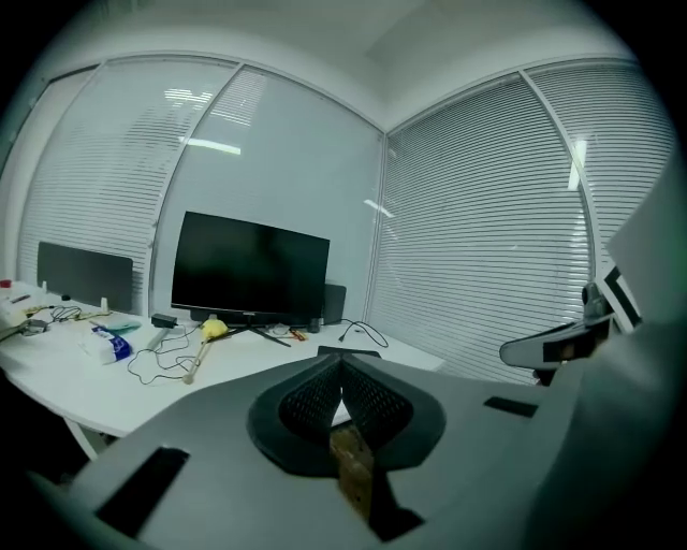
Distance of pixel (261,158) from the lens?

69.2 centimeters.

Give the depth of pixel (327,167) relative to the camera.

90.6 centimeters.

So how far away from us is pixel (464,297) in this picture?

63.3 centimeters.

